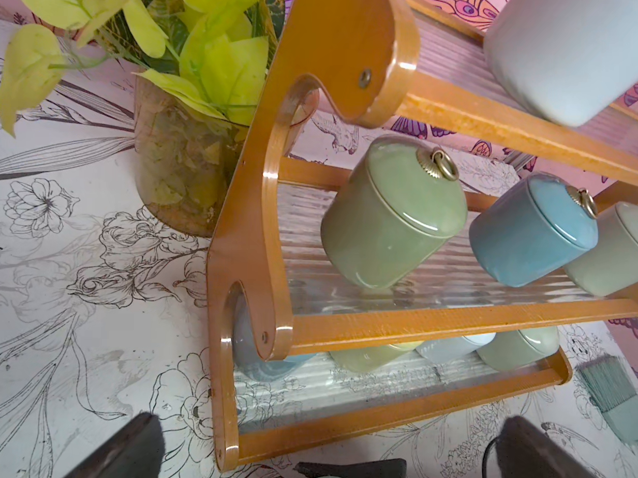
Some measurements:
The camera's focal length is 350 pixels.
What's the fingertip-to-target distance if the target is the white canister at <634, 253> (cm)?
approx. 38.3 cm
What's the fingertip-to-target distance if the target is the pale blue canister at <533, 232> (cm)?
approx. 25.2 cm
